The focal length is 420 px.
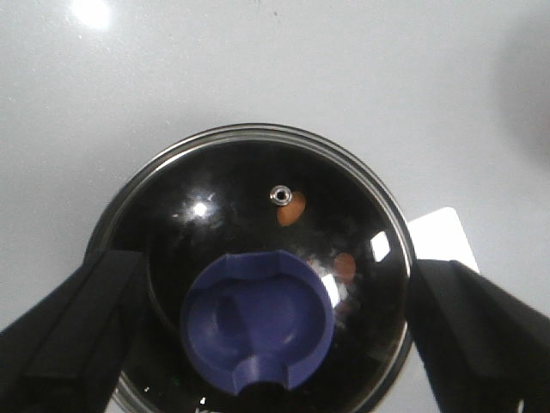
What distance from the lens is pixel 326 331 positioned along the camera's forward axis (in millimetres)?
172

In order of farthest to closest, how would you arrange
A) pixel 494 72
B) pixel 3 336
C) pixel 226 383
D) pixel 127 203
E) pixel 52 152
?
1. pixel 494 72
2. pixel 52 152
3. pixel 127 203
4. pixel 226 383
5. pixel 3 336

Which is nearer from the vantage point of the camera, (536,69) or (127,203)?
(127,203)

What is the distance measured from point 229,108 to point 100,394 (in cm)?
24.7

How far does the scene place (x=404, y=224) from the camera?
0.727 feet

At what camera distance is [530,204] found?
323 mm

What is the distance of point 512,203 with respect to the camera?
12.66 inches

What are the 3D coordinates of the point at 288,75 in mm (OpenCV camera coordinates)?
(9, -82, 309)

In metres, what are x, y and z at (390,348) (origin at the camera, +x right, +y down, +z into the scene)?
(0.060, 0.084, 0.223)

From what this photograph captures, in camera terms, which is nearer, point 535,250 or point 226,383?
point 226,383

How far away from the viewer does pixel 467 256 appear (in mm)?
319

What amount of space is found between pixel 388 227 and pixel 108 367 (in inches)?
6.56

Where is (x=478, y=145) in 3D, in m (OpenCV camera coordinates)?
(0.153, -0.031, 0.320)

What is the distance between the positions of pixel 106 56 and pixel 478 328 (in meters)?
0.294

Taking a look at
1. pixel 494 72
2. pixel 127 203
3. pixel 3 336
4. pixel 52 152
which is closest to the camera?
pixel 3 336

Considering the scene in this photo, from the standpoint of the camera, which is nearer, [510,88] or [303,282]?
[303,282]

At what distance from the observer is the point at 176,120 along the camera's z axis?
0.992 ft

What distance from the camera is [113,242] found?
21.3 cm

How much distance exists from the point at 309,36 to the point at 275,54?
0.029 metres

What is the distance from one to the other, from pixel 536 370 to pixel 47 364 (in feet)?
0.264

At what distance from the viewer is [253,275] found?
0.175 metres

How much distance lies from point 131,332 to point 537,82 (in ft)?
1.129

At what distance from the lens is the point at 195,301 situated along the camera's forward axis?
0.556ft
